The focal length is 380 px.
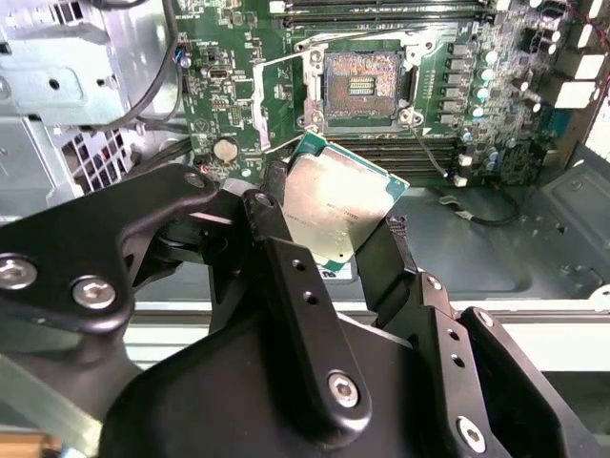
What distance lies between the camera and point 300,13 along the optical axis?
26.2cm

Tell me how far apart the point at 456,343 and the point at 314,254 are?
7.8 cm

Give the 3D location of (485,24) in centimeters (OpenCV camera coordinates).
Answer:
(12.9, -14.4, 26.5)

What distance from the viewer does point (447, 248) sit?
11.05 inches

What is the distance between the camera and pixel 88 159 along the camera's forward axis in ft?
0.917

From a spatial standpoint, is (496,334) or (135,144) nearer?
(496,334)

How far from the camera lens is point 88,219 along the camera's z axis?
7.5cm

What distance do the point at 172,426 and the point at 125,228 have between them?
0.137 ft

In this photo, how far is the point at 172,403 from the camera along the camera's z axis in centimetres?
5.5

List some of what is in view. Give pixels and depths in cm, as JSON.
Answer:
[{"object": "black linkage bars", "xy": [296, 287], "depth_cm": 8.0}, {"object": "cpu", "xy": [335, 204], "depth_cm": 14.7}]

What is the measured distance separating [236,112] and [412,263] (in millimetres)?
225

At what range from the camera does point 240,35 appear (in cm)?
27.3

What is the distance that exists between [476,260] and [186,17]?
0.888 ft

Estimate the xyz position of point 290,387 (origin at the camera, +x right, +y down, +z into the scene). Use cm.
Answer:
(-0.2, 2.8, 6.5)

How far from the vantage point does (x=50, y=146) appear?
243 mm

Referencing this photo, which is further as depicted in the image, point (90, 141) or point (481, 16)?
point (90, 141)

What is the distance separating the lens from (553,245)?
0.264 m
